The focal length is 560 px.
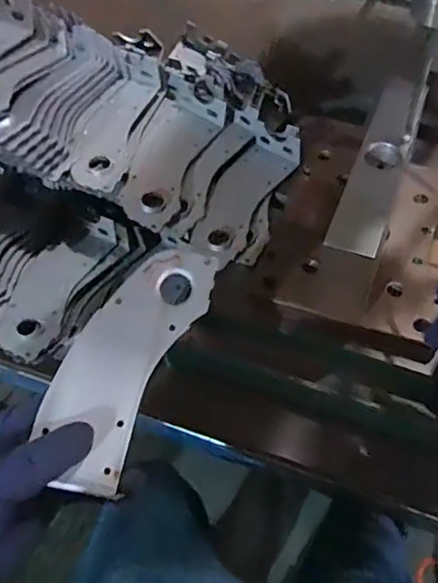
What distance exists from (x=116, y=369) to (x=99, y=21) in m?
0.801

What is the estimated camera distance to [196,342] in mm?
563

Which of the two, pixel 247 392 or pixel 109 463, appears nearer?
pixel 109 463

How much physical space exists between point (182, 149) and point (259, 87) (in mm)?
151

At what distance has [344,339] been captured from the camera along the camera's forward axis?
49.8cm

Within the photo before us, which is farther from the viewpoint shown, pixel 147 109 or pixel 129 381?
pixel 147 109

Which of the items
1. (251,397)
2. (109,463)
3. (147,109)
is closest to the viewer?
(109,463)

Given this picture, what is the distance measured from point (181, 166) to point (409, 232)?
0.809 ft

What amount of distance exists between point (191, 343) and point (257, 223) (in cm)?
14.0

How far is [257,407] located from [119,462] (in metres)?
0.207

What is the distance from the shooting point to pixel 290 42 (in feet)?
2.890

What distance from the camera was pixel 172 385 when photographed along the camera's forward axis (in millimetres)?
558

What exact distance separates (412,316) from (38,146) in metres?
0.379

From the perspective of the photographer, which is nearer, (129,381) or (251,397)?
(129,381)

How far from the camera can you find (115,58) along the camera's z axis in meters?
0.641

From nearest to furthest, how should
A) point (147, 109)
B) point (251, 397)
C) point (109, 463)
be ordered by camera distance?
point (109, 463), point (251, 397), point (147, 109)

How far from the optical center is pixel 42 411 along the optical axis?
0.376 meters

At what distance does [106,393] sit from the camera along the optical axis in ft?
1.257

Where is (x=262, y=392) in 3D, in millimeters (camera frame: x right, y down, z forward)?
(44, 100, 552)

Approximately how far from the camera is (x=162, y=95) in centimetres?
66.0

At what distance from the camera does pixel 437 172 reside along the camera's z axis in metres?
0.583

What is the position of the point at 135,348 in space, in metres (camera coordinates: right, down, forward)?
(-0.054, 0.039, 0.388)

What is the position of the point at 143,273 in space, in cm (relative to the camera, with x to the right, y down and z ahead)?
(-5.1, -1.2, 39.9)
